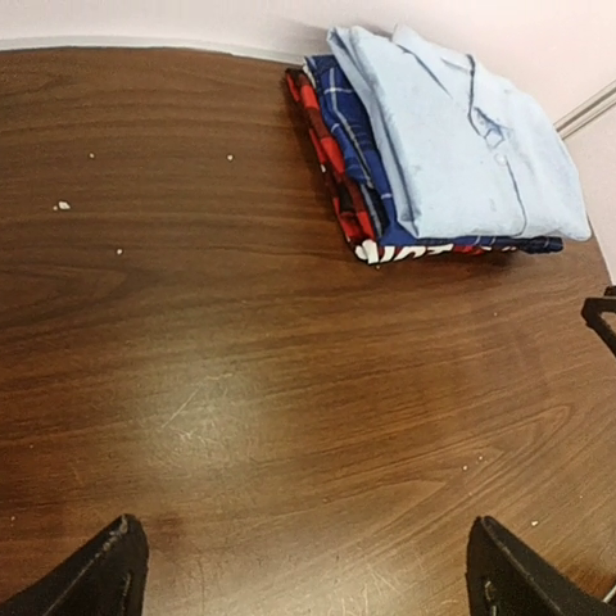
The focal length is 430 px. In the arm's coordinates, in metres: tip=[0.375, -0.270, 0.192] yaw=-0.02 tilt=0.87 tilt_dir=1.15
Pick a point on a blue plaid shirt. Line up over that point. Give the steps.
Blue plaid shirt: pixel (349, 109)
Where the gripper would land: (183, 498)
Error right in the picture ~ 0.097 m
Error up in the picture ~ 0.305 m
Picture right, in the arm's axes = (cos(yaw), sin(yaw)) = (cos(-0.02), sin(-0.02)) = (1.000, -0.020)
Picture up, in the arm's axes = (-sin(yaw), cos(yaw)) = (0.020, 1.000)
Move = error right * picture right + error up * picture up = 0.097 * (1.000, -0.020) + 0.305 * (0.020, 1.000) = (0.103, 0.303) m
Target = tip + move = (0.375, -0.270) + (0.103, 0.303) = (0.478, 0.033) m
Length of the move = sqrt(0.103**2 + 0.303**2) = 0.320 m
Lined up already (within 0.02 m)? 0.320 >= 0.02, so no
